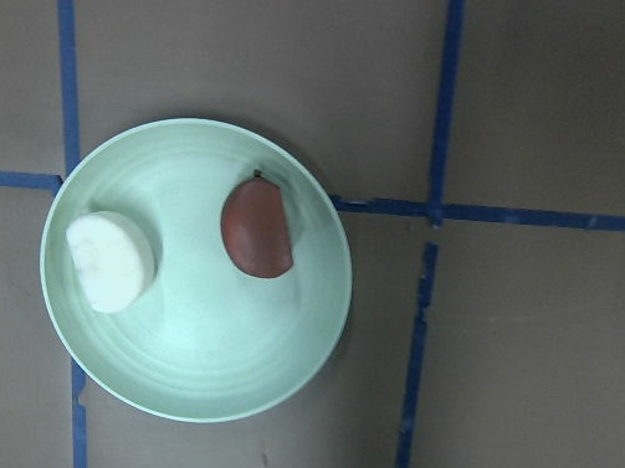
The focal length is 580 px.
Before I do anything, I need to know how wide the plate is. Give it in millimeters. 200 mm
